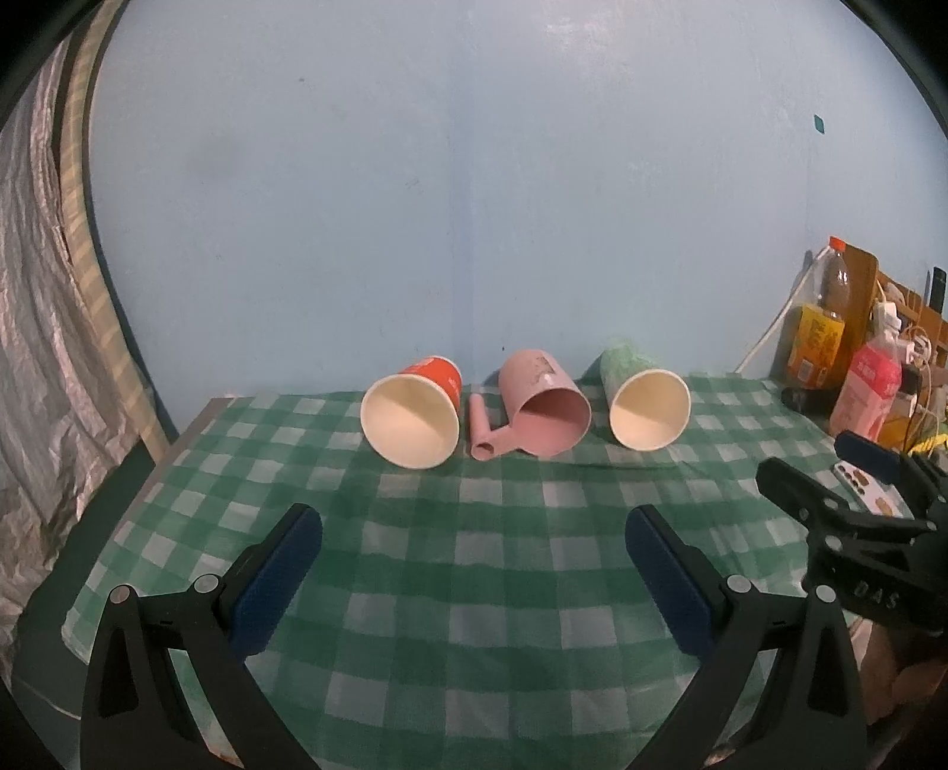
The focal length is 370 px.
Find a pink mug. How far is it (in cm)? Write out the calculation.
Position in the image: (548, 410)
Edge pixels: (527, 350), (531, 454)
Size in the image = sqrt((531 - 527)^2 + (454 - 350)^2) = 104 px
Actual size ≈ 10.6 cm
Distance from the camera = focal length * actual size / size in the image = 370 * 10.6 / 104 = 37.7 cm
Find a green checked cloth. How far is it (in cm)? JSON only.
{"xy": [472, 616], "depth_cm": 20.0}
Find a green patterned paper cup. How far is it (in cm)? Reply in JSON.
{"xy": [650, 402], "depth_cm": 36.4}
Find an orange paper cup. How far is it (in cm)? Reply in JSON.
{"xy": [409, 413], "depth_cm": 34.3}
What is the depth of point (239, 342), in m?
0.403
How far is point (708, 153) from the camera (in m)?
0.301
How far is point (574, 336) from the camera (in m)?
0.429
